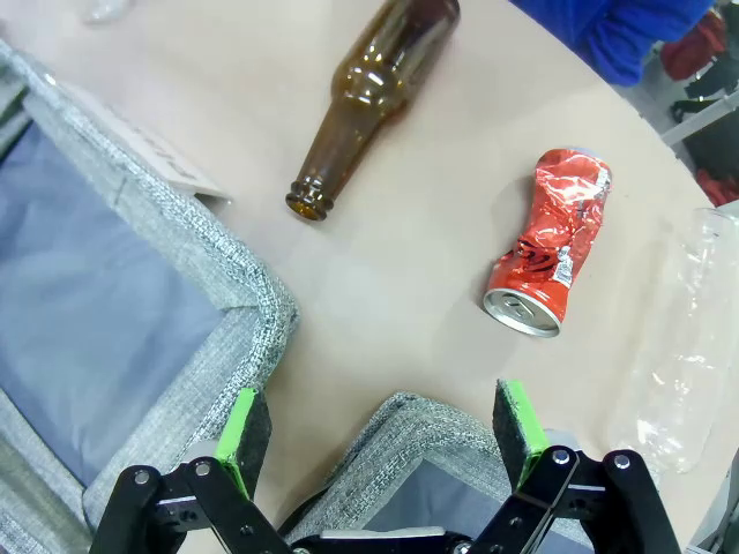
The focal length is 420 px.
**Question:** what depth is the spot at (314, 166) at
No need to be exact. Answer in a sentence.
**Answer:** The camera sees the spot at (314, 166) at a depth of 0.23 m.

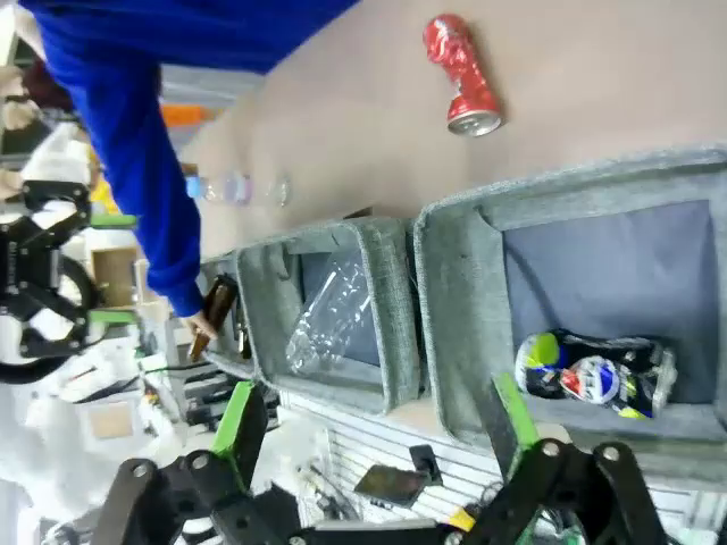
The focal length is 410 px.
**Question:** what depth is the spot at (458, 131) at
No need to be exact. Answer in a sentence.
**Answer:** The camera sees the spot at (458, 131) at a depth of 0.38 m.

